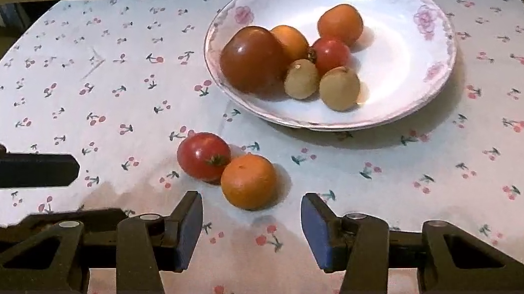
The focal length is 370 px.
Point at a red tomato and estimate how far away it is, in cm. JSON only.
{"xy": [203, 157], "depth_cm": 21.3}
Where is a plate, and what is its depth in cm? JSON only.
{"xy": [411, 99], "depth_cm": 22.0}
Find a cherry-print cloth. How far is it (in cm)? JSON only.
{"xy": [476, 184], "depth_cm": 19.4}
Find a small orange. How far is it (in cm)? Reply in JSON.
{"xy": [248, 180], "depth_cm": 20.1}
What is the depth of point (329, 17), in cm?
26.6
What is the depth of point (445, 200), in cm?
19.2
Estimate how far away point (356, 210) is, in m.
0.200
